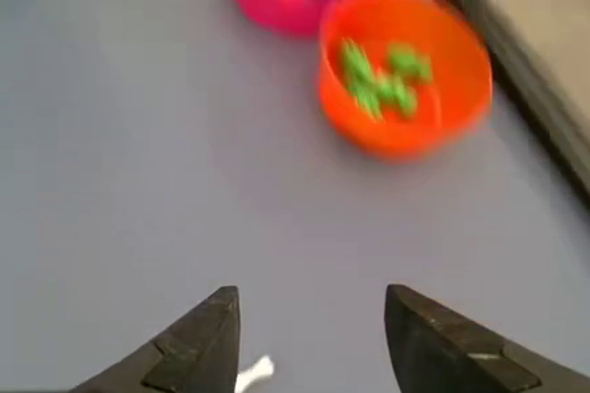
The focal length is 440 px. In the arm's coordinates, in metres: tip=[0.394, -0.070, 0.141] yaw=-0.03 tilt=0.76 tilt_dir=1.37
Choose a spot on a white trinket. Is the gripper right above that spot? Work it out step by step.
White trinket: at (254, 374)
Where the gripper would land: (247, 368)
Offset right in the picture ~ 0.005 m
Offset up in the picture ~ -0.004 m
Picture right, in the arm's axes = (cos(yaw), sin(yaw)) = (cos(-0.03), sin(-0.03)) = (1.000, -0.030)
Picture up, in the arm's axes = (-sin(yaw), cos(yaw)) = (0.030, 1.000)
Move = offset right * picture right + offset up * picture up = 0.005 * (1.000, -0.030) + (-0.004) * (0.030, 1.000) = (0.005, -0.004) m
Goal = tip + move = (0.394, -0.070) + (0.005, -0.004) = (0.399, -0.074) m
Distance to move = sqrt(0.005**2 + (-0.004)**2) = 0.006 m
Lined up (within 0.02 m)? 0.006 < 0.02, so yes
